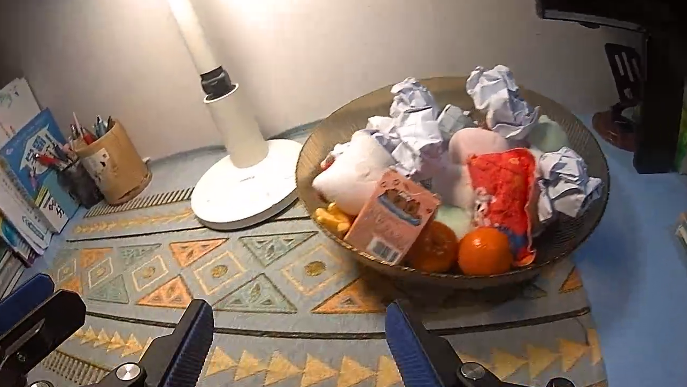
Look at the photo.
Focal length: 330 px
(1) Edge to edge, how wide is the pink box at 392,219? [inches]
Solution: 1.5 inches.
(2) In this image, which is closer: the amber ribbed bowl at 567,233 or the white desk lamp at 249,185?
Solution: The amber ribbed bowl.
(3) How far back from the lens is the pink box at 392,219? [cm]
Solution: 20.4 centimetres.
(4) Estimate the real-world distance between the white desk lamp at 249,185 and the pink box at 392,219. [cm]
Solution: 22.1 centimetres.
